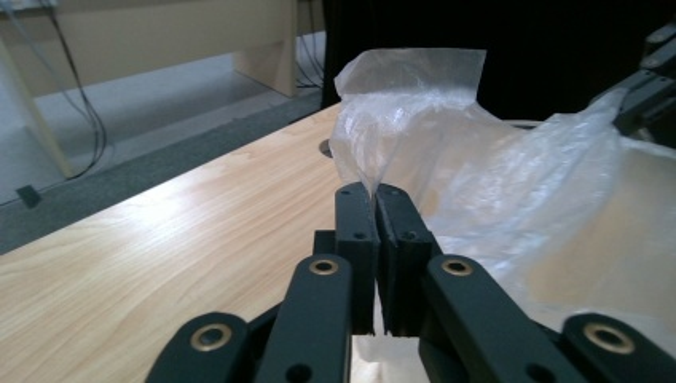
which farther the surface at (166, 83) vs the pale wooden bench located at (144, 31): surface at (166, 83)
camera distance difference the surface at (26, 161) vs the surface at (155, 198) (mm): 1028
relative depth the surface at (144, 249) wrt the surface at (203, 311) (mm): 40
the surface at (176, 157) vs the surface at (141, 236) nearer: surface at (141, 236)
the surface at (166, 83) / the pale wooden bench located at (144, 31) distance (mm): 771
straight-line distance the surface at (155, 198) to the surface at (144, 249) (mm): 69
